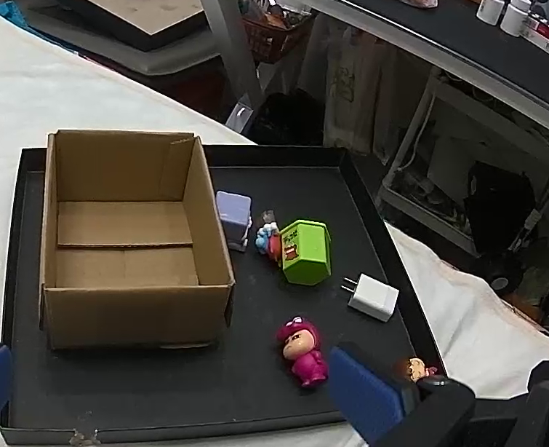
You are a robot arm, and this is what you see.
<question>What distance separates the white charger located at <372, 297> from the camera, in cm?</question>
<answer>53.7 cm.</answer>
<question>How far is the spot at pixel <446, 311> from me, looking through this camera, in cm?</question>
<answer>56.6 cm.</answer>
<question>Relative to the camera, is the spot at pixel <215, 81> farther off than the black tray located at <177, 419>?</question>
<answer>Yes.</answer>
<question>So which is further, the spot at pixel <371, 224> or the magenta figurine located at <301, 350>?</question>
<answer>The spot at pixel <371, 224>.</answer>
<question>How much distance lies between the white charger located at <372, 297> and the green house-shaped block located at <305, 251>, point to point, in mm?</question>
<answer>85 mm.</answer>
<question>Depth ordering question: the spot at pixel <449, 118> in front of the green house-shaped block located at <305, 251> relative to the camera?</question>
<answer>No.</answer>
